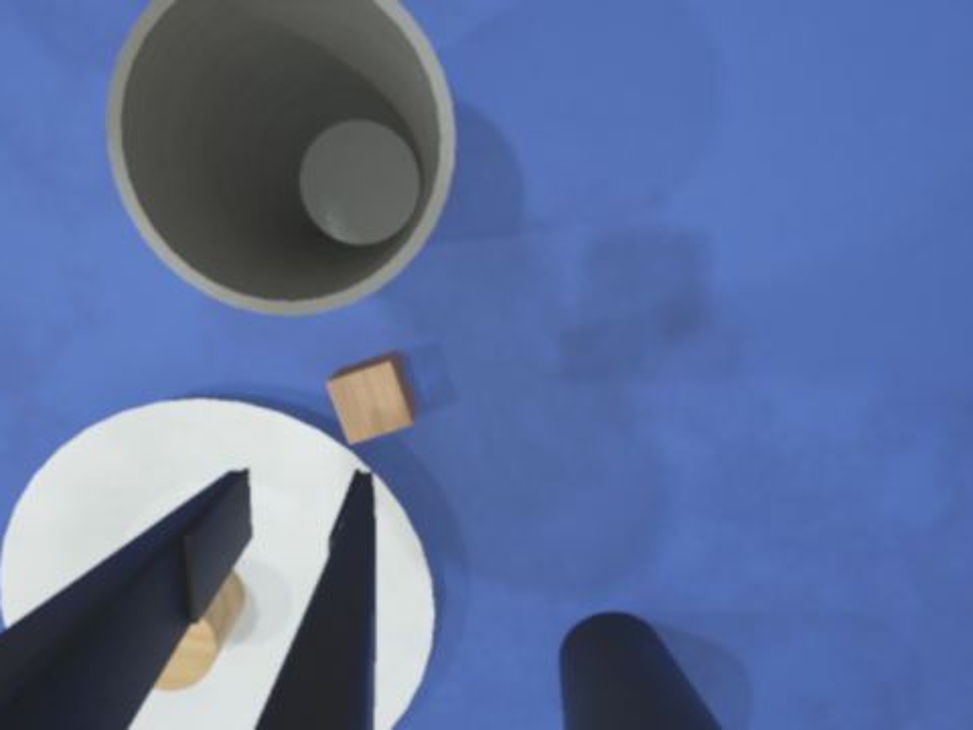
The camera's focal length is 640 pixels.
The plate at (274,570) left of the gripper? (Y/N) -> Y
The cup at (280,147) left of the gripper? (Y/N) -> Y
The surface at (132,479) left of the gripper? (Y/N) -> Y
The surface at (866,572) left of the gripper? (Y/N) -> N
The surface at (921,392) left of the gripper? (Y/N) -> N
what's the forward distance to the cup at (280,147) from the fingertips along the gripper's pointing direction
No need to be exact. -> 0.09 m
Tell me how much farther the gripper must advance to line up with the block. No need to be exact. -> 0.09 m
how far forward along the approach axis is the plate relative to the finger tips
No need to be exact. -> 0.11 m
